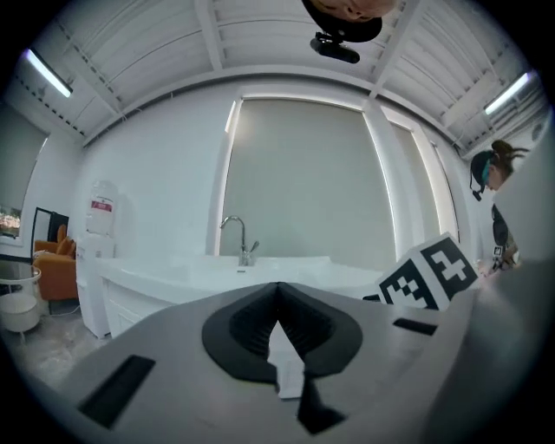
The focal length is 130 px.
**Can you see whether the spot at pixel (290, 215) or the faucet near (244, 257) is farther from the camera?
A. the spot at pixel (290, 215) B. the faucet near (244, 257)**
A. the spot at pixel (290, 215)

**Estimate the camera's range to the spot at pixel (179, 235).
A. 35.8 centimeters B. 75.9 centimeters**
B. 75.9 centimeters

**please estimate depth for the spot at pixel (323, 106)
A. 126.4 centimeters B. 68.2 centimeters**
A. 126.4 centimeters

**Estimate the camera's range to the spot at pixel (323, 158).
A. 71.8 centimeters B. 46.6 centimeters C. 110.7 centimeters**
C. 110.7 centimeters

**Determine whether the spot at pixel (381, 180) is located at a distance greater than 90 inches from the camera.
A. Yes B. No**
B. No

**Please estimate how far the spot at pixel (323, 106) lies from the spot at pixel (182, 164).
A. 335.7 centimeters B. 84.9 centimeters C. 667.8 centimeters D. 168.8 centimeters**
D. 168.8 centimeters

